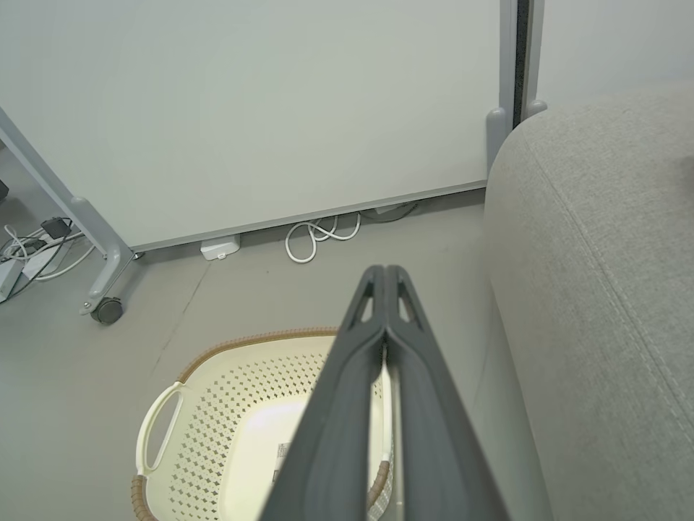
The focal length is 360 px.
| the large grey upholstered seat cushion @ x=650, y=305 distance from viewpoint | 7.7in |
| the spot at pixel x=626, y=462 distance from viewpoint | 7.1in |
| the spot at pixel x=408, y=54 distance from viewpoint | 24.3in |
